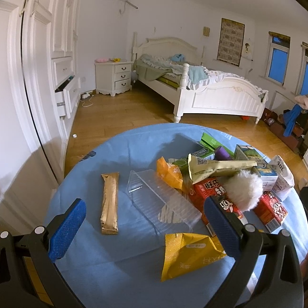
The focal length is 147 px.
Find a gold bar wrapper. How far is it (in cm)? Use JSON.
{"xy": [110, 203], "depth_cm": 20.2}
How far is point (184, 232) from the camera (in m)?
0.186
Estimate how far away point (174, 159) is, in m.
0.297
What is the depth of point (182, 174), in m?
0.240
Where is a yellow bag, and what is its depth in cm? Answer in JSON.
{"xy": [187, 254], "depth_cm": 13.3}
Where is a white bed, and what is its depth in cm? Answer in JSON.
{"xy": [196, 87], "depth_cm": 130.5}
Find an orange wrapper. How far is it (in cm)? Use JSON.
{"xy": [169, 171], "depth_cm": 21.4}
